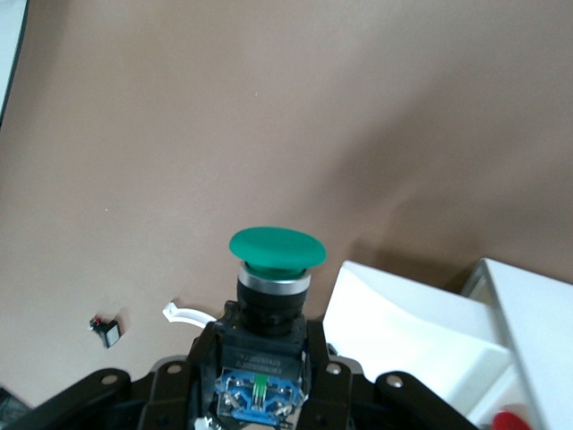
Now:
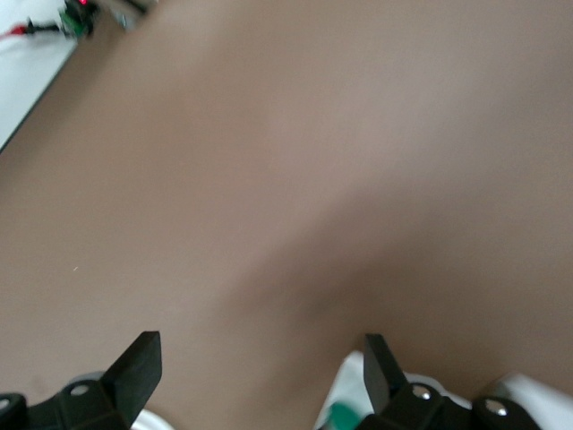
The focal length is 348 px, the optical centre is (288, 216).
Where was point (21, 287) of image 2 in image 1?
[66, 226]
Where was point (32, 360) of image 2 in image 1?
[96, 279]
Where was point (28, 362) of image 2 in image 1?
[93, 281]
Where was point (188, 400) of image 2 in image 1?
[225, 298]
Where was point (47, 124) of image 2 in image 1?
[37, 80]
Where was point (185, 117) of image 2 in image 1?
[167, 59]
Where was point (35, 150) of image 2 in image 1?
[35, 107]
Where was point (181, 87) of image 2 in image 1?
[154, 27]
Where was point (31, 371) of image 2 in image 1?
[98, 287]
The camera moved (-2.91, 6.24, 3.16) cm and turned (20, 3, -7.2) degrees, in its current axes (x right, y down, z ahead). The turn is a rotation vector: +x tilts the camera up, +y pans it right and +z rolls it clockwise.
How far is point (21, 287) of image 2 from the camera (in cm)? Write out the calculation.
Same point in image 1: (66, 226)
Lens distortion: small
Without the rotation = (66, 226) rotated by (-20, -3, 7.2) degrees = (17, 323)
Disparity in y = 323 − 287 = 36 px
Pixels from centre = 323 − 216 = 107 px
Depth = (focal length × move down − pixels from centre × move ahead) / disparity = (348 × 6.24 − 107 × 3.16) / 36 = (2171.52 − 338.12) / 36 = 1833.4 / 36 = 50.9 cm
